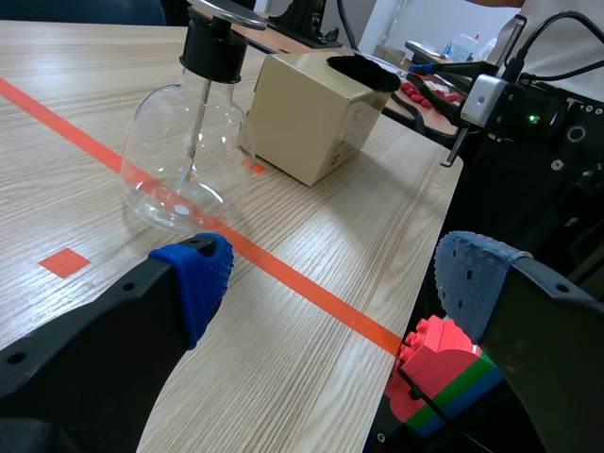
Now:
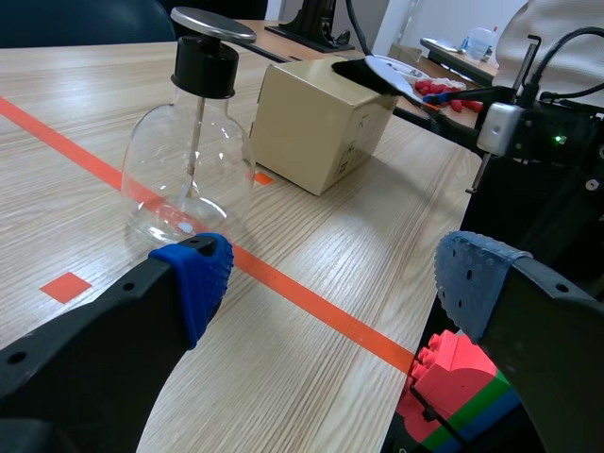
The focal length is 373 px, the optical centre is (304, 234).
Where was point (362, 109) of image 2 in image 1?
[357, 103]
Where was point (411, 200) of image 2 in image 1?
[397, 195]
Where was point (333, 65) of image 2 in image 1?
[328, 59]
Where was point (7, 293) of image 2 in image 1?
[5, 266]
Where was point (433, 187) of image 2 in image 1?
[418, 184]
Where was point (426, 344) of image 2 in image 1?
[413, 329]
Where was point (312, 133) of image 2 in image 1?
[308, 124]
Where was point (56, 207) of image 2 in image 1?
[51, 183]
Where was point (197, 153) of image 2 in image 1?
[201, 135]
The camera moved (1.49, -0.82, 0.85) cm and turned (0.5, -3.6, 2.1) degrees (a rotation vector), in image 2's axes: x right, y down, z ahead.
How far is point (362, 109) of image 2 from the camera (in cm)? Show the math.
Match in image 1: (357, 103)
Lens distortion: small
Corrected for the turn = (357, 103) rotated by (-0.5, 3.6, -2.1) degrees = (376, 103)
Disparity in x = 376 - 362 = 14 px
Pixels from centre = 376 - 304 = 72 px
Depth = (focal length * move right - pixels from centre * move ahead) / disparity = (373 * 1.49 - 72 * 0.85) / 14 = (555.77 - 61.2) / 14 = 494.57 / 14 = 35.3 cm
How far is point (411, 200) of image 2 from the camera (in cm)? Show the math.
Match in image 1: (397, 195)
Lens distortion: small
Corrected for the turn = (397, 195) rotated by (-0.5, 3.6, -2.1) degrees = (421, 194)
Disparity in x = 421 - 411 = 10 px
Pixels from centre = 421 - 304 = 117 px
Depth = (focal length * move right - pixels from centre * move ahead) / disparity = (373 * 1.49 - 117 * 0.85) / 10 = (555.77 - 99.45) / 10 = 456.32 / 10 = 45.6 cm
